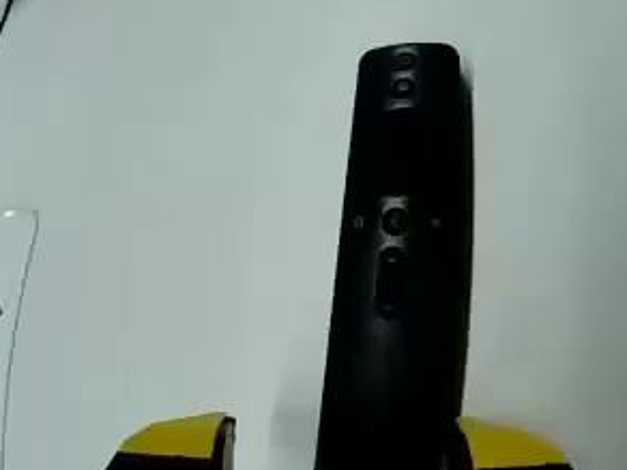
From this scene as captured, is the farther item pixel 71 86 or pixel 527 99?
pixel 71 86

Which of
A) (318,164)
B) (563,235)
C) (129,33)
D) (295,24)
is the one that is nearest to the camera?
(563,235)

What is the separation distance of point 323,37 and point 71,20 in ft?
0.70

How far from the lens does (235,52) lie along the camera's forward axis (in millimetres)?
195

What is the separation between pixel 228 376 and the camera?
15.5 cm

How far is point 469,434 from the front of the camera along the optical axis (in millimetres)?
94

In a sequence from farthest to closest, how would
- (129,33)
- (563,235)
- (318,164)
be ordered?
(129,33) > (318,164) > (563,235)

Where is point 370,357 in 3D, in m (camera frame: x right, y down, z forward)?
(0.015, 0.034, 0.123)

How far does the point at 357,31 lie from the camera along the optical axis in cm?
17.3

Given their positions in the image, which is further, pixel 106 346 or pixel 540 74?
pixel 106 346

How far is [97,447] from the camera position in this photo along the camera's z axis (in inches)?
6.61

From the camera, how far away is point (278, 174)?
168 millimetres

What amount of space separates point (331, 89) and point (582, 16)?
107 millimetres

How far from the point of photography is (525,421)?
0.383 ft

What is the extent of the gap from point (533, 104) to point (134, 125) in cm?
17.8

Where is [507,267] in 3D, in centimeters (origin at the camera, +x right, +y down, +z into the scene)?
(6.0, 1.1, 13.1)

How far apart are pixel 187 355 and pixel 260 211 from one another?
0.06 meters

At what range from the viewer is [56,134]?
0.760 ft

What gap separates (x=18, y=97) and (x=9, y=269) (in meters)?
0.13

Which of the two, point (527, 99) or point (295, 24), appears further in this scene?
point (295, 24)

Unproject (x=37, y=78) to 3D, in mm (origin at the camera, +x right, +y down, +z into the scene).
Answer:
(-197, -104, 262)

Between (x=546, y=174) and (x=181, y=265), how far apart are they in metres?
0.14

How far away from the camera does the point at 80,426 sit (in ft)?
0.57
